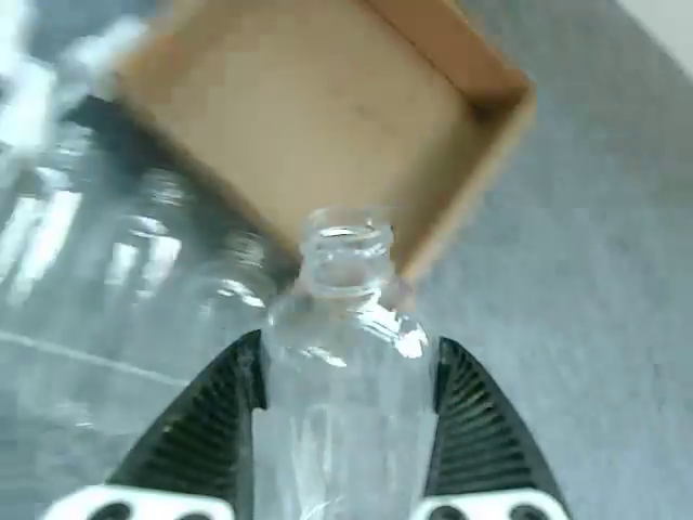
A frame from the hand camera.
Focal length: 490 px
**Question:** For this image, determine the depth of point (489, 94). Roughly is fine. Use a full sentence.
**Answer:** The camera depth at point (489, 94) is 11 in.

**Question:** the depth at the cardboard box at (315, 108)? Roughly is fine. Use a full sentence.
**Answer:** The cardboard box at (315, 108) sits 11 in from the camera.

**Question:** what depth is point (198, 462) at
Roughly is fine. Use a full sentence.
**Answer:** Along the camera's viewing axis, point (198, 462) is 3 in out.

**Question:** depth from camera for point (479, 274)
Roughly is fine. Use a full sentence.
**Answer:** The estimated depth of point (479, 274) from the camera is 11 in.

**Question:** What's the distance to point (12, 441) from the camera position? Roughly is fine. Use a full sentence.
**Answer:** Looking through the camera, point (12, 441) is about 8 in away.

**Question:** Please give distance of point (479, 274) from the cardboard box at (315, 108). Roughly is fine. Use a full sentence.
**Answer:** The Euclidean distance from point (479, 274) to the cardboard box at (315, 108) measures 5 in.

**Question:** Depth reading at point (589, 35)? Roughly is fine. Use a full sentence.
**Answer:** From where the picture was taken, point (589, 35) is about 14 in away.

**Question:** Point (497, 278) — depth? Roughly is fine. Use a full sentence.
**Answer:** From the look of it, point (497, 278) is 12 in from the camera.

